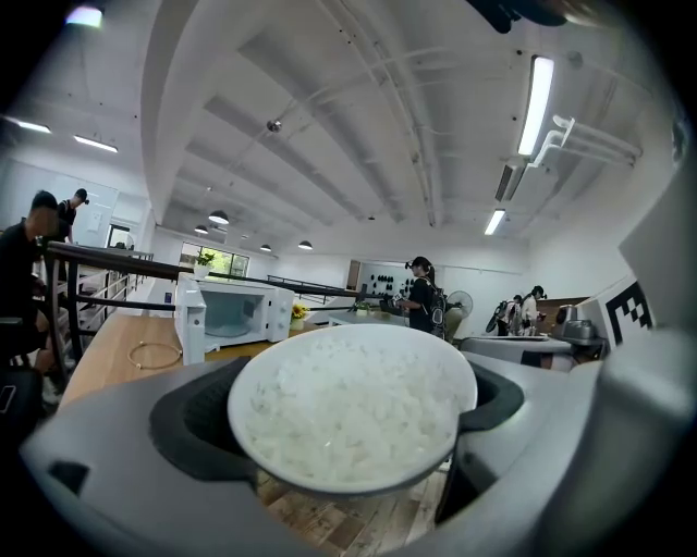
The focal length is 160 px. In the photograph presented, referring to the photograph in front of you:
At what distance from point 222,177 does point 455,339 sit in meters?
8.233

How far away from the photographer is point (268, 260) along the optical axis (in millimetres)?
6840

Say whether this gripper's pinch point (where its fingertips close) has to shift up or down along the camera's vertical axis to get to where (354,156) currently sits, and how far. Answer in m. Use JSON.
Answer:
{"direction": "up", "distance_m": 2.466}

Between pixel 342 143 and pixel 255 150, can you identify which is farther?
pixel 255 150

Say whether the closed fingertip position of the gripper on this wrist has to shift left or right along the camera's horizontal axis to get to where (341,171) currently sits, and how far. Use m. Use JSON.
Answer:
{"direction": "left", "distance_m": 0.191}

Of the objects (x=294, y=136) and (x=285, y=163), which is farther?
(x=285, y=163)

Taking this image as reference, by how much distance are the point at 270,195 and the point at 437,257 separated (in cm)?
550.8

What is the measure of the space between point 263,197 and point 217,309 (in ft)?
17.431

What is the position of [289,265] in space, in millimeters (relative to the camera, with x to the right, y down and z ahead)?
(-2590, -579, 6866)

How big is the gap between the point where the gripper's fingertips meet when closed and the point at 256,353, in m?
0.643

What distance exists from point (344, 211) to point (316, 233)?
1726mm

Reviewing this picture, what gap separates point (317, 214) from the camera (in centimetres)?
578.9

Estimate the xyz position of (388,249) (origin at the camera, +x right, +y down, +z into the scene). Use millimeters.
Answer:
(1329, -1014, 5478)

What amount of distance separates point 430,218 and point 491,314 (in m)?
3.352

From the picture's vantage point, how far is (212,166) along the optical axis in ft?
9.833

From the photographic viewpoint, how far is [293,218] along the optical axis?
602.0 cm

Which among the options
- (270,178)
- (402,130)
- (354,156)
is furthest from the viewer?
(270,178)

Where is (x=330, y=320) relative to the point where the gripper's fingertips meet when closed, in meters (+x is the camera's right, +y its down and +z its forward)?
(-0.207, 0.387, 1.617)

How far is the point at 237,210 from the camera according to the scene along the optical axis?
16.522 feet

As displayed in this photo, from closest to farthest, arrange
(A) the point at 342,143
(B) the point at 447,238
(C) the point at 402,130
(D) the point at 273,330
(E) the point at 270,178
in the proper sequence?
(D) the point at 273,330 < (C) the point at 402,130 < (A) the point at 342,143 < (E) the point at 270,178 < (B) the point at 447,238

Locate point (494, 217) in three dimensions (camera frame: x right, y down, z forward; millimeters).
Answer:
(2886, -1239, 2524)

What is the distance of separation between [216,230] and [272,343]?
267.58 inches

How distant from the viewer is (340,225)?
6260 mm

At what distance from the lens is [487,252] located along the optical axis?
4.006m

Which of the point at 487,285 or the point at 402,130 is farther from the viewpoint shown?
the point at 487,285

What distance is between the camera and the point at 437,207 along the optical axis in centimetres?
368.5

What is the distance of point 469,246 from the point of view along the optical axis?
167.50 inches
